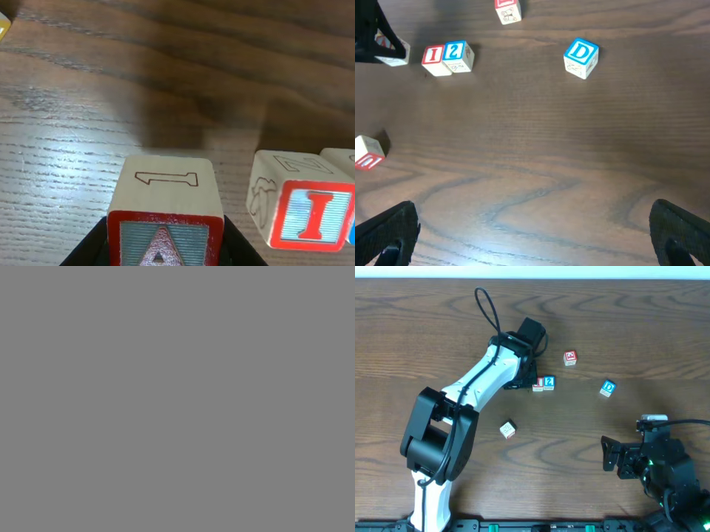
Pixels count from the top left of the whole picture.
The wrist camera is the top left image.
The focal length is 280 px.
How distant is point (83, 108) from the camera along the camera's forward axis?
0.119 metres

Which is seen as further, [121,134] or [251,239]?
[251,239]

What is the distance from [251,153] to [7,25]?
0.115m

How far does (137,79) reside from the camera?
117 mm

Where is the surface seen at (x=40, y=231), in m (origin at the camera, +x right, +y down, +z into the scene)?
(-0.068, 0.049, 0.134)

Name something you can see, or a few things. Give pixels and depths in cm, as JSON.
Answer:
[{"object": "cube", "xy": [163, 235], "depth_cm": 7.1}]

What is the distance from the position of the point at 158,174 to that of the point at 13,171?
0.080m

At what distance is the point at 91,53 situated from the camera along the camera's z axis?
112 mm

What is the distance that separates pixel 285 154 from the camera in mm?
125

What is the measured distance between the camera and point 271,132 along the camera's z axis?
12.8cm

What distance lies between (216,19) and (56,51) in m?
0.066

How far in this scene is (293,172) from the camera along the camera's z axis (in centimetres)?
10.7

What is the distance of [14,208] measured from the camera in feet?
0.425

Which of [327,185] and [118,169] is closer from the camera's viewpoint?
[327,185]

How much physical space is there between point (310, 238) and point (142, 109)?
83 millimetres

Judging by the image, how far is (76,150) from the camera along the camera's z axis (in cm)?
12.4

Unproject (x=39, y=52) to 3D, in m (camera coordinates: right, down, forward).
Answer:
(-0.056, -0.033, 0.111)

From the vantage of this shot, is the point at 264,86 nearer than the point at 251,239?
Yes
